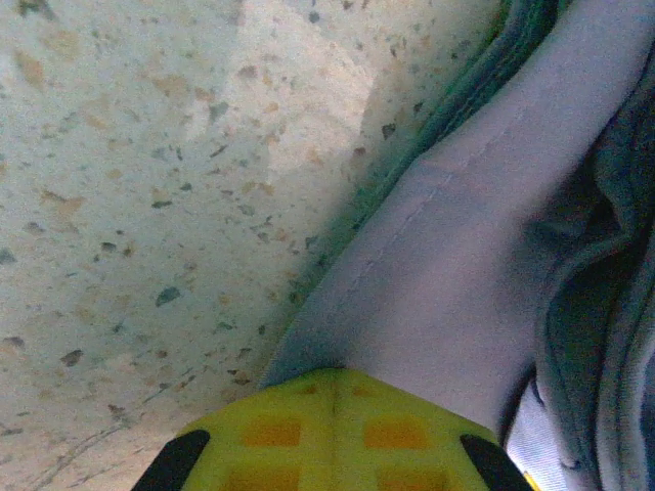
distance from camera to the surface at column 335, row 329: 8cm
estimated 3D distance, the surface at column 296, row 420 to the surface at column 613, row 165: 9cm
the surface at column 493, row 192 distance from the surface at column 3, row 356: 9cm
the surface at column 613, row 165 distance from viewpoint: 9cm
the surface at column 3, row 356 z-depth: 6cm
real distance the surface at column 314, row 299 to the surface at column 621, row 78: 8cm
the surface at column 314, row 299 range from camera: 8cm
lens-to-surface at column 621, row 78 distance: 8cm
